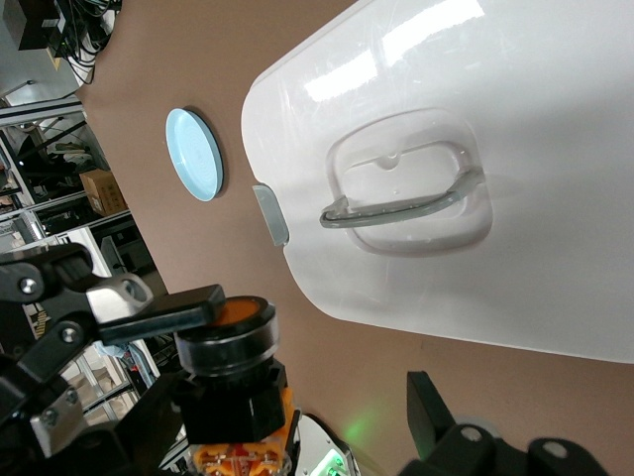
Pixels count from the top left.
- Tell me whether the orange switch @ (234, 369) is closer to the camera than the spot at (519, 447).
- Yep.
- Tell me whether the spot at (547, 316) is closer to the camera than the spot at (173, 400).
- Nope.
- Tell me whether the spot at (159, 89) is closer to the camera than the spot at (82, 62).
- Yep.
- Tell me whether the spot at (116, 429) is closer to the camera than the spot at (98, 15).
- Yep.
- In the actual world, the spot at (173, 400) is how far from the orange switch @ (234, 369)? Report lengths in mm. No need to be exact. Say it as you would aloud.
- Twenty-four millimetres.
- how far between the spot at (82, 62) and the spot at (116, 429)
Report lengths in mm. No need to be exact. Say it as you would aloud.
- One thousand one hundred fifty-seven millimetres.
